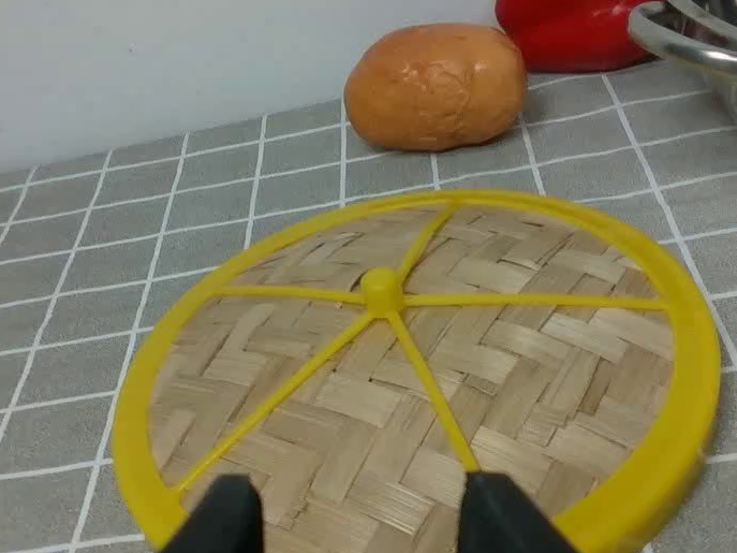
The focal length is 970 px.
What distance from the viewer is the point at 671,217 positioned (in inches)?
15.95

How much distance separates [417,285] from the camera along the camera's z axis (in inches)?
13.84

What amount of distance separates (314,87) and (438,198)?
171mm

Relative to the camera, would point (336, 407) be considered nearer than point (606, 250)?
Yes

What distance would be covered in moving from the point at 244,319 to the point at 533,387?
0.386 ft

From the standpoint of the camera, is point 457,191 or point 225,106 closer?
point 457,191

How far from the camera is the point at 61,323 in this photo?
43.3cm

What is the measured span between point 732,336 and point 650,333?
0.041 meters

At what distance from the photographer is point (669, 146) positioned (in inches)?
17.54

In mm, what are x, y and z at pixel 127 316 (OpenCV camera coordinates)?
(-107, 18, 427)

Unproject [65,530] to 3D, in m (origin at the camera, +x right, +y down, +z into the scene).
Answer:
(-0.105, 0.088, 0.331)

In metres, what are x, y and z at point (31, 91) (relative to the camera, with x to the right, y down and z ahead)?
(-0.192, -0.105, 0.551)

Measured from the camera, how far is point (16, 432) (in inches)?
14.90

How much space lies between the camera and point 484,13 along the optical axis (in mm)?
541

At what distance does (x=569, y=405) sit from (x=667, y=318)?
0.054 metres

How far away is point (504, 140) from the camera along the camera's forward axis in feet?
1.570

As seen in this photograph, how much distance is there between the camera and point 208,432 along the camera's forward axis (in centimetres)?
32.4

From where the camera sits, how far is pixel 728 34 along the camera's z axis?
1.215 ft

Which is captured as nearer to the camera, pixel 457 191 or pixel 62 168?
pixel 457 191

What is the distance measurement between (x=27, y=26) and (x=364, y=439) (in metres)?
0.345

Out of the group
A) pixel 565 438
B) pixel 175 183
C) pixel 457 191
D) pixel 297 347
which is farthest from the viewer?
pixel 175 183

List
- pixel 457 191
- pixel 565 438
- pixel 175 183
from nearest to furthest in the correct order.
pixel 565 438
pixel 457 191
pixel 175 183

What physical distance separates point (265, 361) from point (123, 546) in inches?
3.08
